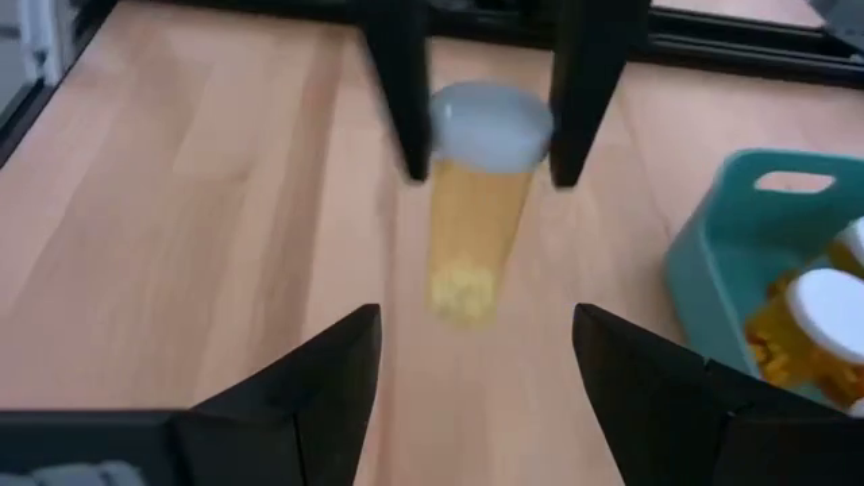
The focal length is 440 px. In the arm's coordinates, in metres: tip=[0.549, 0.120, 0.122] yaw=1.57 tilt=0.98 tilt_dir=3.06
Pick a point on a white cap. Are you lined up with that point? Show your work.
White cap: at (493, 123)
Going straight down, the gripper lands at: (428, 430)
Gap right in the image ≈ -0.005 m, ignoring height (the point only appears right of the landing spot because of the viewpoint)
Gap up in the image ≈ 0.019 m
Image right, in the arm's axes = (cos(yaw), sin(yaw)) = (cos(1.57), sin(1.57)) = (0.001, 1.000)
Image up, in the arm's axes = (-sin(yaw), cos(yaw)) = (-1.000, 0.001)
Move = gap right * image right + gap up * image up = -0.005 * (0.001, 1.000) + 0.019 * (-1.000, 0.001) = (-0.019, -0.005) m
Target = tip + move = (0.549, 0.120) + (-0.019, -0.005) = (0.530, 0.115) m
Length of the move = sqrt((-0.019)^2 + (-0.005)^2) = 0.01965 m
Lined up (within 0.02 m)? 0.01965 < 0.02, so yes
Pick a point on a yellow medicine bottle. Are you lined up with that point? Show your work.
Yellow medicine bottle: at (805, 330)
Going straight down, the gripper lands at: (428, 430)
Gap right in the image ≈ 0.166 m
Gap up in the image ≈ 0.034 m
Image right, in the arm's axes = (cos(yaw), sin(yaw)) = (cos(1.57), sin(1.57)) = (0.001, 1.000)
Image up, in the arm's axes = (-sin(yaw), cos(yaw)) = (-1.000, 0.001)
Move = gap right * image right + gap up * image up = 0.166 * (0.001, 1.000) + 0.034 * (-1.000, 0.001) = (-0.034, 0.166) m
Target = tip + move = (0.549, 0.120) + (-0.034, 0.166) = (0.515, 0.286) m
Length of the move = sqrt((-0.034)^2 + 0.166^2) = 0.169 m
Lined up (within 0.02 m)? 0.169 >= 0.02, so no
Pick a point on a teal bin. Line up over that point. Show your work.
Teal bin: at (758, 230)
Going straight down, the gripper lands at: (428, 430)
Gap right in the image ≈ 0.216 m
Gap up in the image ≈ 0.125 m
Image right, in the arm's axes = (cos(yaw), sin(yaw)) = (cos(1.57), sin(1.57)) = (0.001, 1.000)
Image up, in the arm's axes = (-sin(yaw), cos(yaw)) = (-1.000, 0.001)
Move = gap right * image right + gap up * image up = 0.216 * (0.001, 1.000) + 0.125 * (-1.000, 0.001) = (-0.125, 0.216) m
Target = tip + move = (0.549, 0.120) + (-0.125, 0.216) = (0.424, 0.336) m
Length of the move = sqrt((-0.125)^2 + 0.216^2) = 0.250 m
Lined up to begin with (within 0.02 m)? 0.250 >= 0.02, so no
